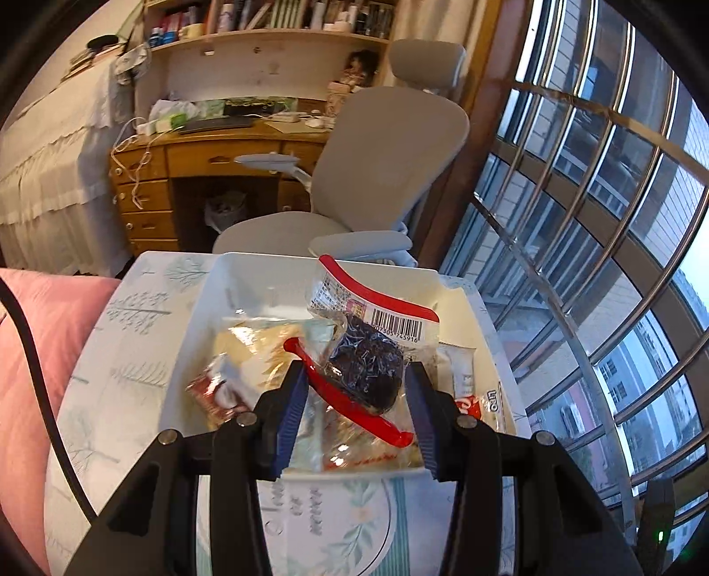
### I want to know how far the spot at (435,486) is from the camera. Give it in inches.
9.3 in

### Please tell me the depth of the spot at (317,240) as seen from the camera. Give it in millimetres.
460 mm

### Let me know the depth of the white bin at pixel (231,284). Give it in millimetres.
332 mm

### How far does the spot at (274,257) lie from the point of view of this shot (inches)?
12.5 in

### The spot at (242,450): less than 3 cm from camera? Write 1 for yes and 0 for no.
0

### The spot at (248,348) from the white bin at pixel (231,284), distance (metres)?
0.131 m

